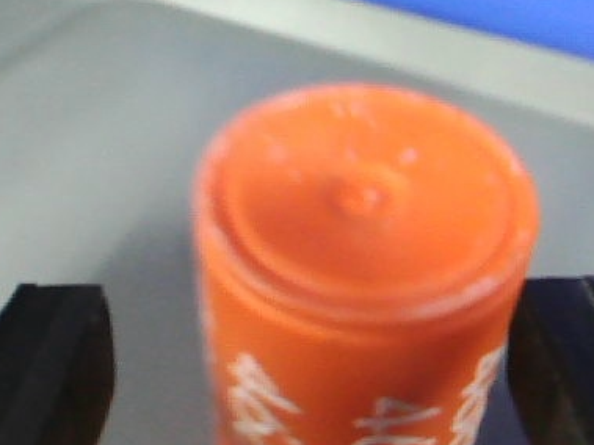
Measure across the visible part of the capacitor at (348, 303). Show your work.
Physical size ≈ 3.8 cm
Edge pixels: (201, 303), (516, 303)
Size in the image = 516 − 201 = 315 px
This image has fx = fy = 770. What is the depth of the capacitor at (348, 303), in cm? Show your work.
Distance from the camera = focal length × physical size / size in the image = 770 × 3.8 / 315 = 9.3 cm
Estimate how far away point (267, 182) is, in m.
0.09
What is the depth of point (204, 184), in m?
0.10
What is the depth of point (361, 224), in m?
0.09
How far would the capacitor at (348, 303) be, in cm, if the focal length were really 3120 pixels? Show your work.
Distance from the camera = focal length × physical size / size in the image = 3120 × 3.8 / 315 = 37.6 cm
